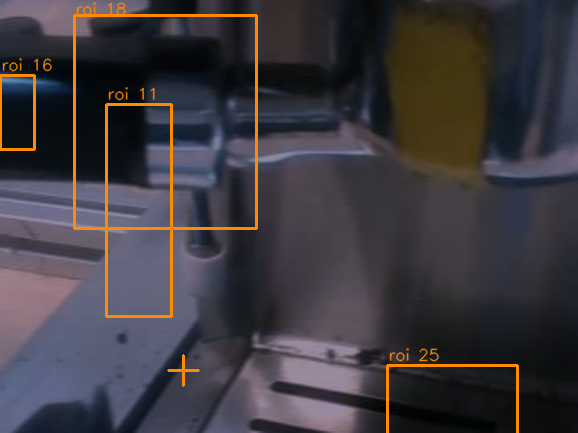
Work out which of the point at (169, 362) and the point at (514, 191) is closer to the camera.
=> The point at (514, 191).
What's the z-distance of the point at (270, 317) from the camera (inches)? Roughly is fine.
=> 12 inches.
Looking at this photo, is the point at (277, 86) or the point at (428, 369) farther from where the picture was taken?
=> The point at (428, 369).
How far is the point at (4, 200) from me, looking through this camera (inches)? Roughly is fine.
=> 19 inches.
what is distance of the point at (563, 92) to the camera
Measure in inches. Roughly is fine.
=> 7 inches.
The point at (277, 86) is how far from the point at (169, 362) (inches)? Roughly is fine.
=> 5 inches.
